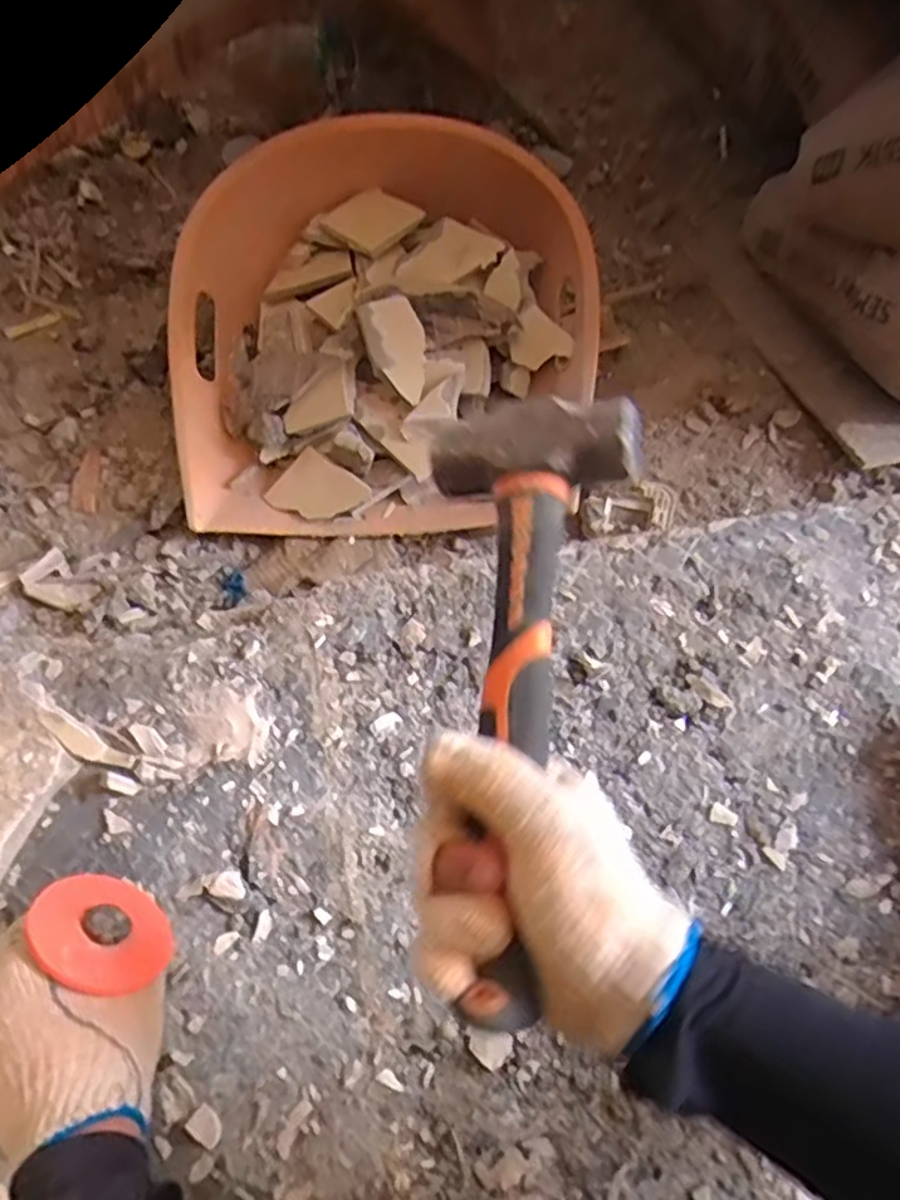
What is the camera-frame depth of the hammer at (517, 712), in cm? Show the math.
Edge pixels: (536, 397), (536, 1019)
Real size across the view ~ 28.0 cm
Size in pixels = 1019 - 397 = 622 px
Focal length ~ 750 px
Distance = focal length * real size / size in pixels = 750 * 28.0 / 622 = 33.8 cm
